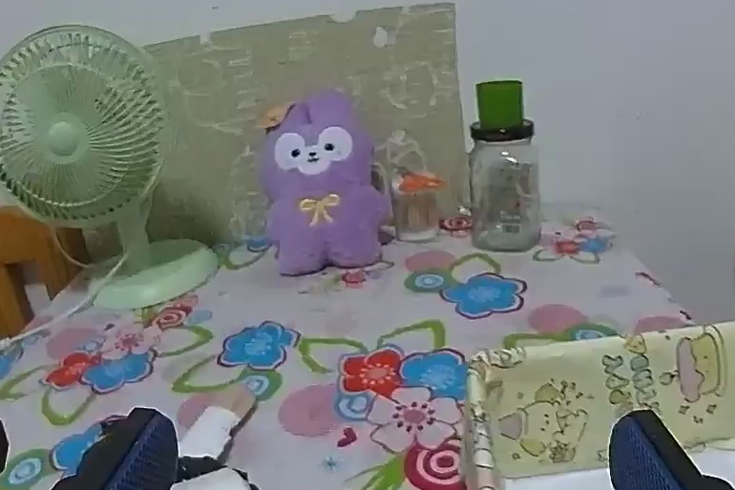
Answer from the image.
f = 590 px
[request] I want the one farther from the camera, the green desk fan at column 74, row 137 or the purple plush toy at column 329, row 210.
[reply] the purple plush toy
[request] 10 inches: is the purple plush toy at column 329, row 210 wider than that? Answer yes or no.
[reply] No
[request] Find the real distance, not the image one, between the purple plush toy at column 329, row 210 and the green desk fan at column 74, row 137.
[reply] Roughly 287 millimetres.
